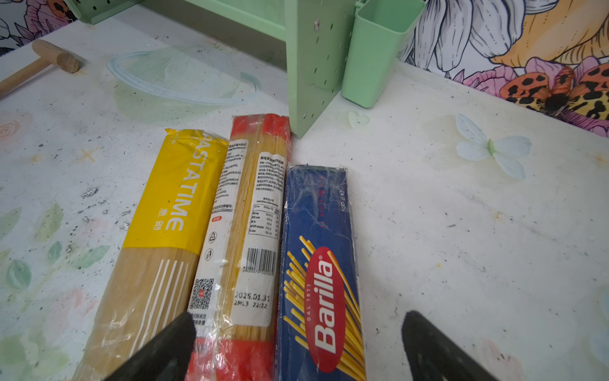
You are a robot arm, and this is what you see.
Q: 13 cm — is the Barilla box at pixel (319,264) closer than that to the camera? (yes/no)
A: No.
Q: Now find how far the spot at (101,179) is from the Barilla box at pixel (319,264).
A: 28.8 cm.
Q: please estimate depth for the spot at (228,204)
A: 21.7 cm.
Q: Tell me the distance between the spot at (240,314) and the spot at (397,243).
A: 17.5 cm.
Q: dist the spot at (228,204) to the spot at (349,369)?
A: 16.6 cm.
